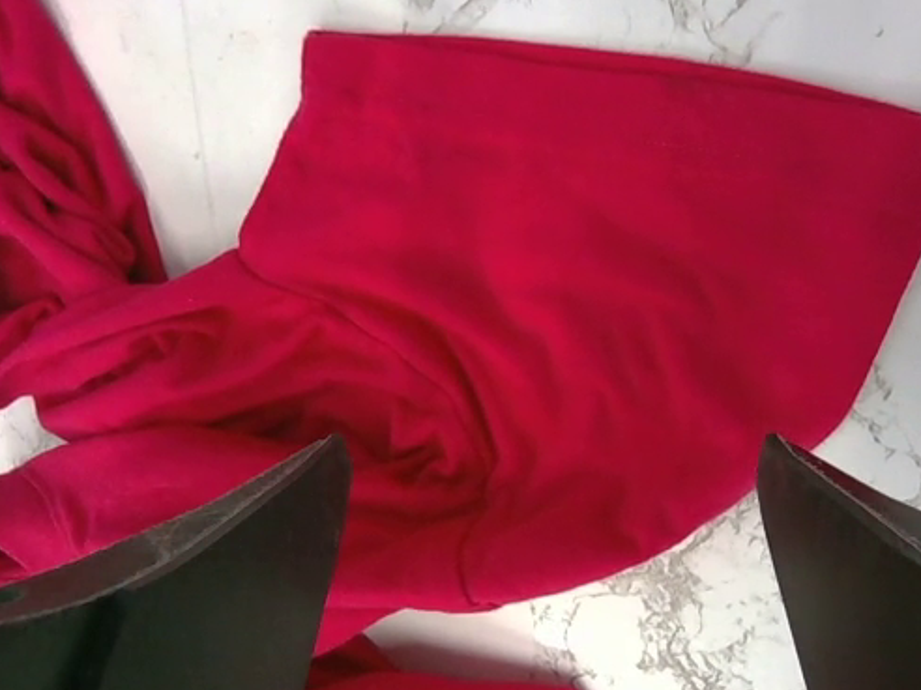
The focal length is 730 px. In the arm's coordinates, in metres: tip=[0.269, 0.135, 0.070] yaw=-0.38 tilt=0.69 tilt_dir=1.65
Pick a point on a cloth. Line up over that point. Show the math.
Cloth: at (553, 275)
Where the gripper would land: (620, 384)
Gap right in the image ≈ -0.019 m
Gap up in the image ≈ 0.028 m
Image right, in the arm's axes = (cos(yaw), sin(yaw)) = (cos(-0.38), sin(-0.38)) = (0.929, -0.371)
Image up, in the arm's axes = (-sin(yaw), cos(yaw)) = (0.371, 0.929)
Move = gap right × image right + gap up × image up = -0.019 × (0.929, -0.371) + 0.028 × (0.371, 0.929) = (-0.007, 0.033) m
Goal = tip + move = (0.269, 0.135) + (-0.007, 0.033) = (0.262, 0.168) m
Length of the move = √((-0.007)² + 0.033²) = 0.034 m
Lined up before moving (within 0.02 m)? 0.034 ≥ 0.02, so no
